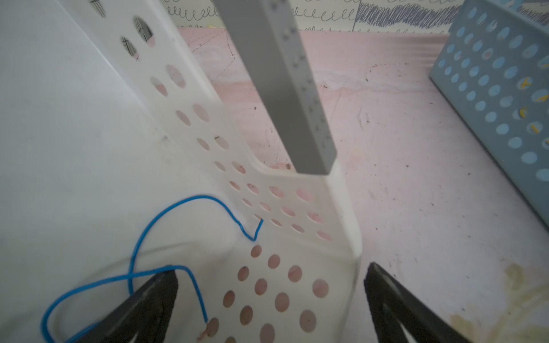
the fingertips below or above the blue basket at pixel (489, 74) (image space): Below.
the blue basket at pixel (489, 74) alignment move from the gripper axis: Right 0.195 metres, up 0.079 metres.
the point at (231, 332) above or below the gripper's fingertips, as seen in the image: Below.
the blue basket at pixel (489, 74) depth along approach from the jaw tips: 0.126 metres.
